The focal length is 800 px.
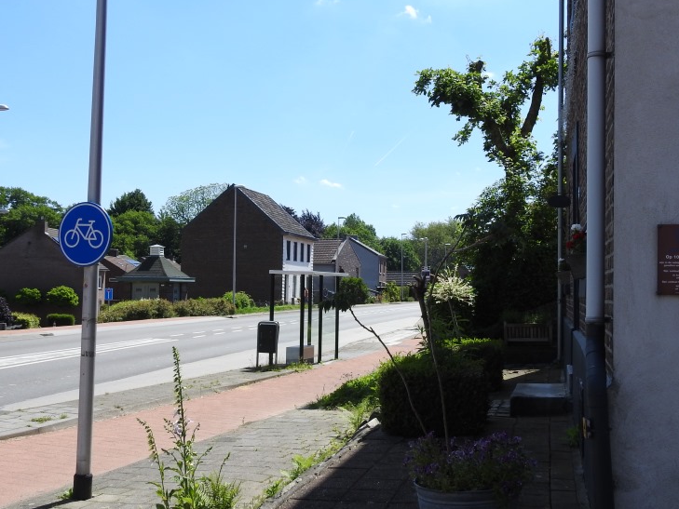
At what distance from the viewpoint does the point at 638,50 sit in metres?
4.32

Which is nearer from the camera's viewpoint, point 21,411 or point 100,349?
point 21,411

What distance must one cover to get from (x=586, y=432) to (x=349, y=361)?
1655cm

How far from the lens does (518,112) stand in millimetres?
26290

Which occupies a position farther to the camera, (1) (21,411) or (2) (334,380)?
(2) (334,380)

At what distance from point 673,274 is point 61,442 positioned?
7.93 meters

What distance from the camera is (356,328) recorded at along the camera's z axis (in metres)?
36.1

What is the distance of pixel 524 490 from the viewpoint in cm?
577

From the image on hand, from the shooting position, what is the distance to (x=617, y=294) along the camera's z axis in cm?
427

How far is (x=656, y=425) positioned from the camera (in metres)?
4.19

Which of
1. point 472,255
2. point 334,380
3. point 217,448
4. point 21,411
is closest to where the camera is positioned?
point 217,448

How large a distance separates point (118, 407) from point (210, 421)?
7.01 ft

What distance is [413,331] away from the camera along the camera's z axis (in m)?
33.7

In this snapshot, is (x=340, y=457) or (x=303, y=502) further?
(x=340, y=457)

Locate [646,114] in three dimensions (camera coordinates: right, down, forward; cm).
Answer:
(168, -76, 429)

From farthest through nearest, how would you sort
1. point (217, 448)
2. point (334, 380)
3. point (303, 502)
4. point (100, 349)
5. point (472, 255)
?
point (100, 349), point (472, 255), point (334, 380), point (217, 448), point (303, 502)

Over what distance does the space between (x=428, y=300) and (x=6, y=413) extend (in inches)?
319

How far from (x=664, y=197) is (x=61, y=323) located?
4452cm

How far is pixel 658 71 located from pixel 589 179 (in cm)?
74

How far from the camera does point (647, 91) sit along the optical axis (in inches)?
169

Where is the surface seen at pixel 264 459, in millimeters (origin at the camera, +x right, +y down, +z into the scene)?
(-766, 2089, 8175)

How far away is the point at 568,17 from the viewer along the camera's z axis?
44.4ft

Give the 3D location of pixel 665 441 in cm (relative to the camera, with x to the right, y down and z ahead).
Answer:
(173, 100, 417)
